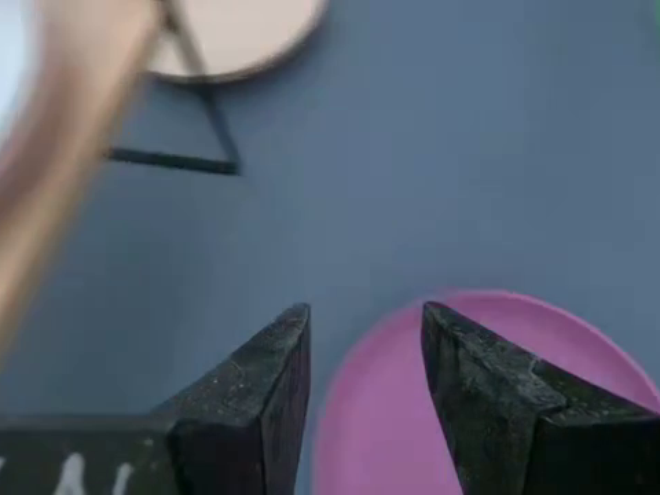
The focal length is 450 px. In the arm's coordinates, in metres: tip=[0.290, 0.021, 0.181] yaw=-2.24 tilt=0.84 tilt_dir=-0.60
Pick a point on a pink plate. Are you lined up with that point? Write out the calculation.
Pink plate: at (382, 455)
Going straight down, the gripper lands at: (369, 423)
Error right in the image ≈ 0.008 m
Error up in the image ≈ -0.018 m
Image right, in the arm's axes = (cos(yaw), sin(yaw)) = (cos(-2.24), sin(-2.24)) = (-0.620, -0.784)
Image up, in the arm's axes = (-sin(yaw), cos(yaw)) = (0.784, -0.620)
Move = error right · image right + error up · image up = 0.008 · (-0.620, -0.784) + (-0.018) · (0.784, -0.620) = (-0.019, 0.005) m
Target = tip + move = (0.290, 0.021) + (-0.019, 0.005) = (0.271, 0.026) m
Distance to move = √((-0.019)² + 0.005²) = 0.01965 m
Lined up (within 0.02 m)? 0.01965 < 0.02, so yes
